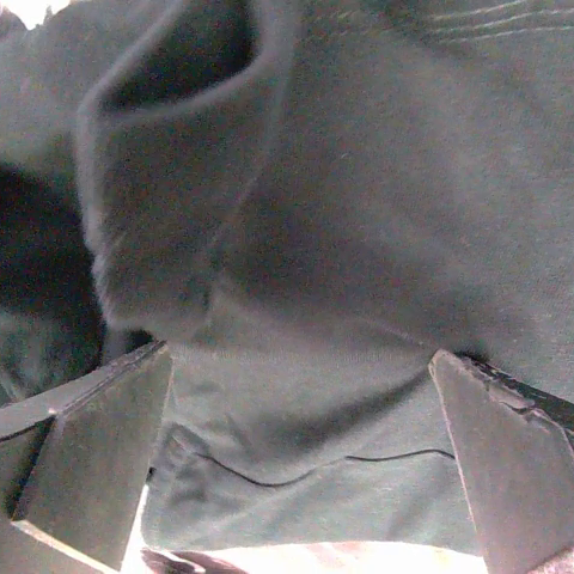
Operator: In a straight line, how far is the black cloth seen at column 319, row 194 from the fingertips, in inches? No need to be exact.
Robot: 2
